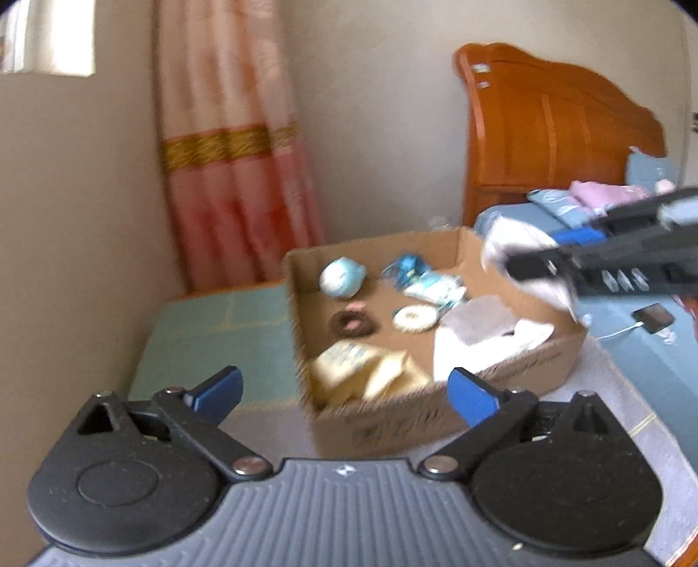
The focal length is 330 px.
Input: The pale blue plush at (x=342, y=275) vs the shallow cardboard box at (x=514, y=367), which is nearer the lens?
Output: Should be the shallow cardboard box.
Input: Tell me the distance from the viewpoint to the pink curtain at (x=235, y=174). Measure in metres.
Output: Roughly 0.612 m from the viewpoint.
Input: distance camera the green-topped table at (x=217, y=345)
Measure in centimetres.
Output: About 36.2 cm.
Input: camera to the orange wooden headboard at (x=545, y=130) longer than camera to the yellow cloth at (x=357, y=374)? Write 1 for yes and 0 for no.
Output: 1
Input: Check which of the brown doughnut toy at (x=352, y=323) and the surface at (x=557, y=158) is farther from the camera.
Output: It's the surface at (x=557, y=158).
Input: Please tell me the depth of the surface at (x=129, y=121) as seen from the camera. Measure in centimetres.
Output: That's 39.0 cm.
